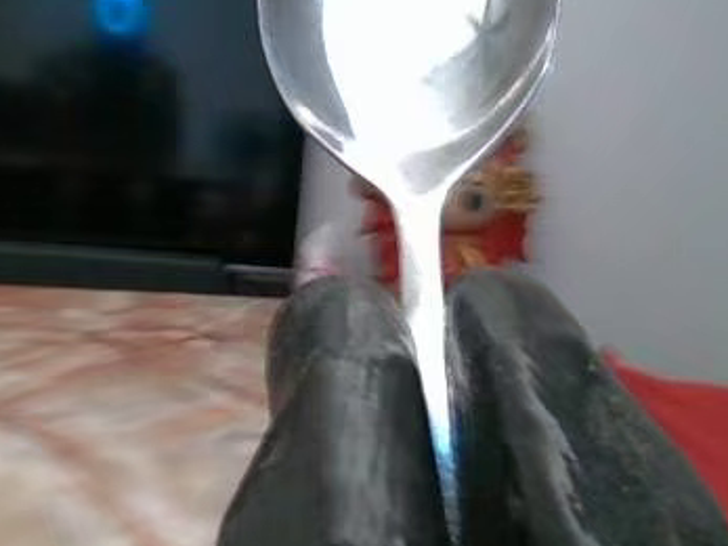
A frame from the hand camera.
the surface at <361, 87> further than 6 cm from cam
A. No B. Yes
B
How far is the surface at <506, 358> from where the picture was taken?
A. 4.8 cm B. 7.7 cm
B
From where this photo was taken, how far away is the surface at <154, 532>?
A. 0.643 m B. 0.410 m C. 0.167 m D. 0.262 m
B
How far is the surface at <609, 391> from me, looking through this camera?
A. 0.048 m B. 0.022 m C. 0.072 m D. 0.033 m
C
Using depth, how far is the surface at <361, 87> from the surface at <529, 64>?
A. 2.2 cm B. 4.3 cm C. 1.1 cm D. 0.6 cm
A
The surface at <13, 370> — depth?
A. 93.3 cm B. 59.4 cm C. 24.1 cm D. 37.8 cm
B
